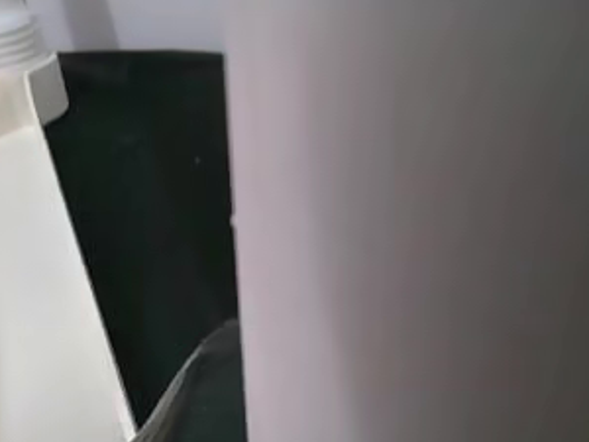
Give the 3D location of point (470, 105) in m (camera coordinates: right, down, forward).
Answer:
(0.011, -0.007, 0.047)

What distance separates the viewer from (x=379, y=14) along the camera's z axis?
0.05 metres

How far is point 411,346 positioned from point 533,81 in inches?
0.75

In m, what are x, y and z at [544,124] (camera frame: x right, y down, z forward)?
(0.015, -0.006, 0.046)

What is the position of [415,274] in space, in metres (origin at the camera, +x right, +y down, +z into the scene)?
(0.008, 0.003, 0.051)

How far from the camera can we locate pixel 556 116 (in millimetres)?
45

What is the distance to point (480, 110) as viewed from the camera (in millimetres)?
47

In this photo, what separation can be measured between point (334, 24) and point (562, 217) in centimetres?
1.8

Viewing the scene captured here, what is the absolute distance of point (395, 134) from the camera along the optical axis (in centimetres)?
4.8

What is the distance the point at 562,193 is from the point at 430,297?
0.01 m

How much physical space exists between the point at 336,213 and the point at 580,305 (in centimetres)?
1.7

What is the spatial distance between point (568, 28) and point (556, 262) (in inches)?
0.55

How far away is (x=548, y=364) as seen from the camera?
0.05 metres

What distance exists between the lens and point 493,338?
1.98 inches

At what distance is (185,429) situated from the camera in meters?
0.07

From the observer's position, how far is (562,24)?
0.04 m

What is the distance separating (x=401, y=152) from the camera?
49mm
